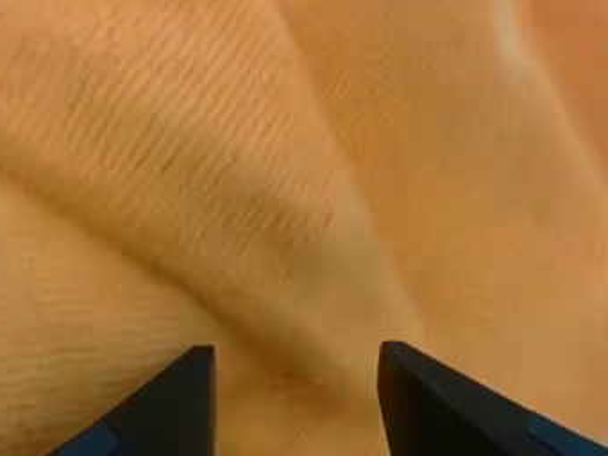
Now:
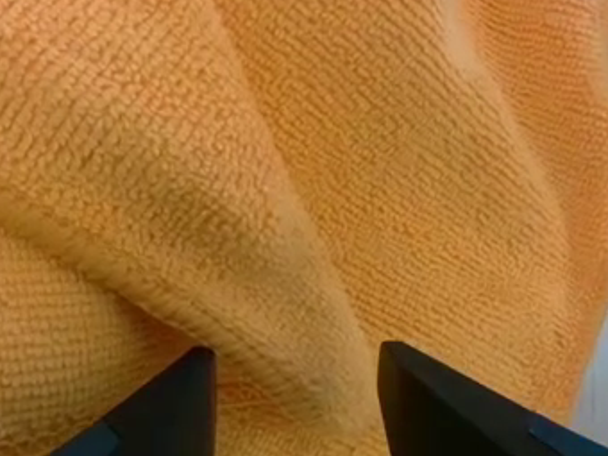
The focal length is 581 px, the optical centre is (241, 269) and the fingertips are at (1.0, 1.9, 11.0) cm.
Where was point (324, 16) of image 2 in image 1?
[384, 23]
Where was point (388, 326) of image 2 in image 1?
[444, 318]
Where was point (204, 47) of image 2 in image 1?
[271, 57]
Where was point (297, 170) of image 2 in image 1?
[358, 169]
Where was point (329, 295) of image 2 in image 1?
[385, 289]
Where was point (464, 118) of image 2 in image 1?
[516, 113]
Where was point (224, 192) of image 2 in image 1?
[290, 193]
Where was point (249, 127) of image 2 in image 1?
[313, 131]
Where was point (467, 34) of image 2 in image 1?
[519, 32]
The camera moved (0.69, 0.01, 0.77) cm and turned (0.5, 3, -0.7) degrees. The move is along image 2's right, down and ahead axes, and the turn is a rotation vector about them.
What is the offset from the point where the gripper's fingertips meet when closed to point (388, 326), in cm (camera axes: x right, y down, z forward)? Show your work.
In image 1: (444, 318)
Lens distortion: small
Without the rotation = (444, 318) rotated by (-0.5, -3, 0.7) degrees = (410, 325)
Shift in x = 410 - 388 = 22 px
Pixels from centre = 410 - 241 = 169 px
Depth = (focal length * move right - pixels from centre * move ahead) / shift = (581 * 0.69 - 169 * 0.77) / 22 = (400.89 - 130.13) / 22 = 270.76 / 22 = 12.3 cm
Right of the camera = (x - centre x) * depth / focal length = (388 - 241) * 12.3 / 581 = 3.1 cm
Down from the camera = (y - centre y) * depth / focal length = (326 - 269) * 12.3 / 581 = 1.2 cm
Offset = (right, down, depth) - fingertips = (3.1, 1.2, 12.3) - (1.0, 1.9, 11.0) = (2.1, -0.7, 1.3) cm
If I closed now, would that point be between the fingertips? no
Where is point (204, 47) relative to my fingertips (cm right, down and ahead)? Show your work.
In image 1: (271, 57)
Lens distortion: small
Without the rotation = (271, 57) rotated by (-0.5, -3, 0.7) degrees = (243, 63)
Shift in x = 243 - 204 = 39 px
Pixels from centre = 243 - 241 = 2 px
Depth = (focal length * move right - pixels from centre * move ahead) / shift = (581 * 0.69 - 2 * 0.77) / 39 = (400.89 - 1.54) / 39 = 399.35 / 39 = 10.2 cm
Right of the camera = (x - centre x) * depth / focal length = (204 - 241) * 10.2 / 581 = -0.6 cm
Down from the camera = (y - centre y) * depth / focal length = (47 - 269) * 10.2 / 581 = -3.9 cm
Offset = (right, down, depth) - fingertips = (-0.6, -3.9, 10.2) - (1.0, 1.9, 11.0) = (-1.6, -5.8, -0.8) cm
If I closed now, would that point be between the fingertips? no
